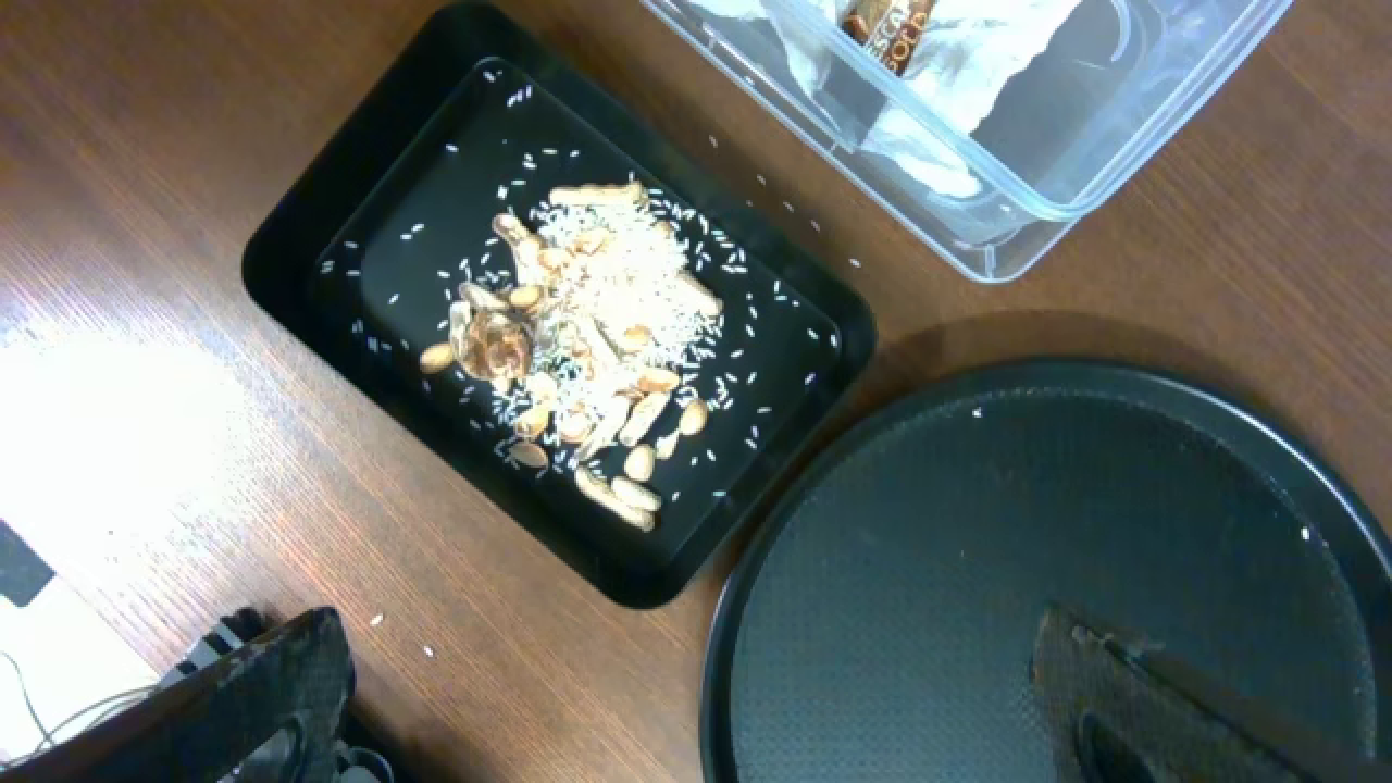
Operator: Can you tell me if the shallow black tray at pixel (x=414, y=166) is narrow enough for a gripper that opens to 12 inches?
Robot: Yes.
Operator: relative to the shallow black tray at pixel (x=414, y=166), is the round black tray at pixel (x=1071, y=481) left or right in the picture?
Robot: Right.
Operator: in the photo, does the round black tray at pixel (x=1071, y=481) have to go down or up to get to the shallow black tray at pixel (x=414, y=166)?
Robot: Up.
